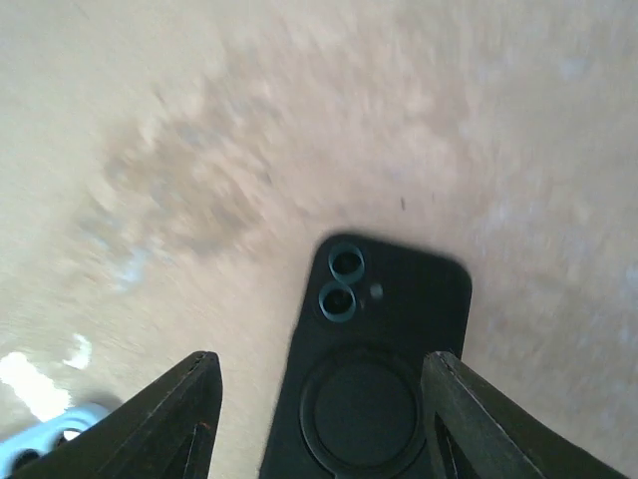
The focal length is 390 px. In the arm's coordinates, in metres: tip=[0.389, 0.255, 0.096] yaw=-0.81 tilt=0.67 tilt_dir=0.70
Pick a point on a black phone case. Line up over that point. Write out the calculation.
Black phone case: at (346, 423)
Going straight down, the gripper lands at: (314, 350)
Gap right in the image ~ 0.013 m
Gap up in the image ~ -0.029 m
Image right, in the arm's axes = (cos(yaw), sin(yaw)) = (cos(-0.81), sin(-0.81)) = (0.689, -0.724)
Image up, in the arm's axes = (-sin(yaw), cos(yaw)) = (0.724, 0.689)
Move = gap right * image right + gap up * image up = 0.013 * (0.689, -0.724) + (-0.029) * (0.724, 0.689) = (-0.012, -0.029) m
New position = tip + move = (0.389, 0.255) + (-0.012, -0.029) = (0.377, 0.226) m
Length of the move = sqrt((-0.012)**2 + (-0.029)**2) = 0.031 m
Lined up before moving (within 0.02 m)? 0.031 >= 0.02, so no
